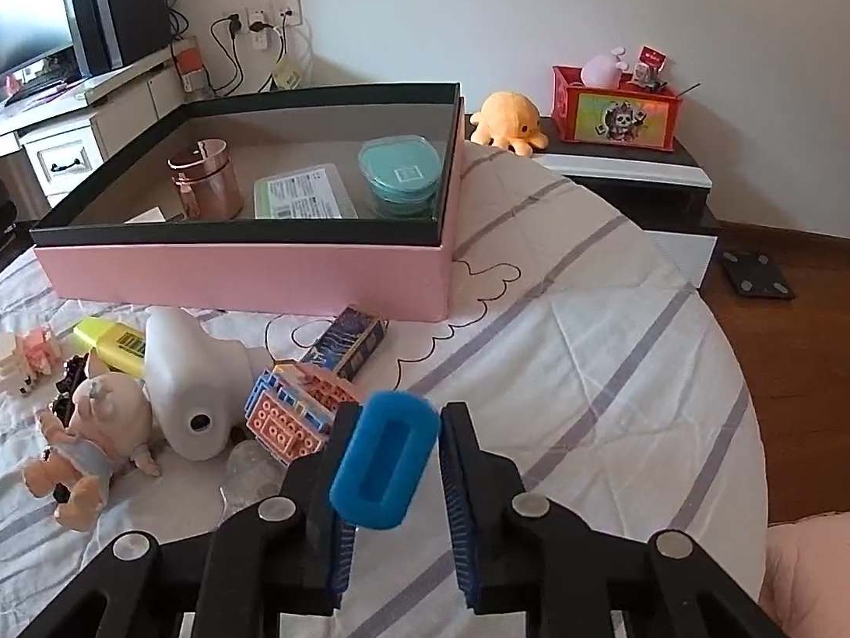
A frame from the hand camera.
Should a planner that only sees the left half of the picture be able to grasp the copper-lidded jar?
yes
Starting from the middle of the photo, should the arm slide left or right to avoid the copper-lidded jar?
right
